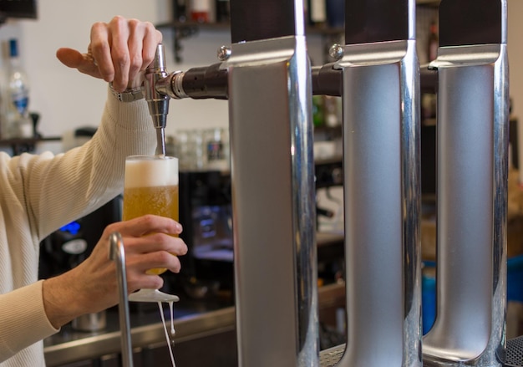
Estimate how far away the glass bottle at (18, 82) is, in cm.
274.0
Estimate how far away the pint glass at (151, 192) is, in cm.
66.8
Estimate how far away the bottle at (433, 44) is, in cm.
408.2
